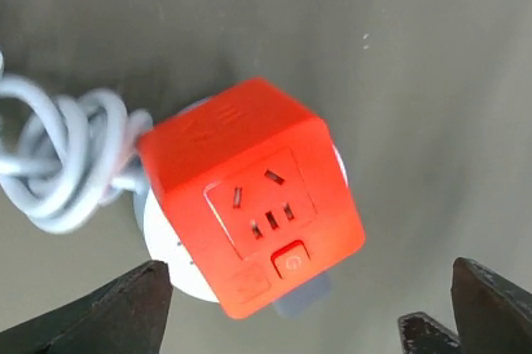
Query: Robot self-check: advance 1.4 cm in gripper direction; still short of the orange plug at pixel (249, 184)?
Result: yes
Query: Give the lateral move that would center the gripper on the orange plug at pixel (249, 184). Report lengths in cm.
Result: left: 1.9 cm
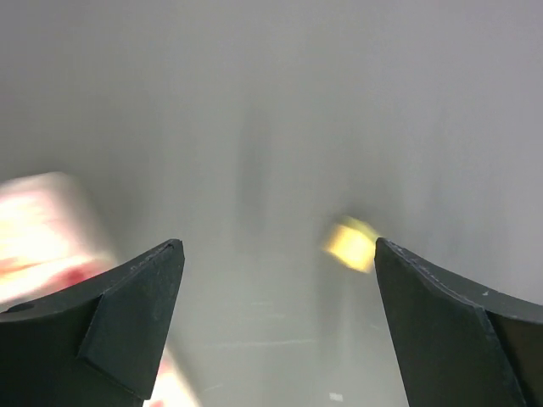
Query: Robot self-check: advance 20 cm in gripper direction; still short of the yellow plug at pixel (351, 242)?
Result: no
Query: Give the lateral move that would center the gripper on the yellow plug at pixel (351, 242). Report lengths in cm.
Result: right: 8.0 cm
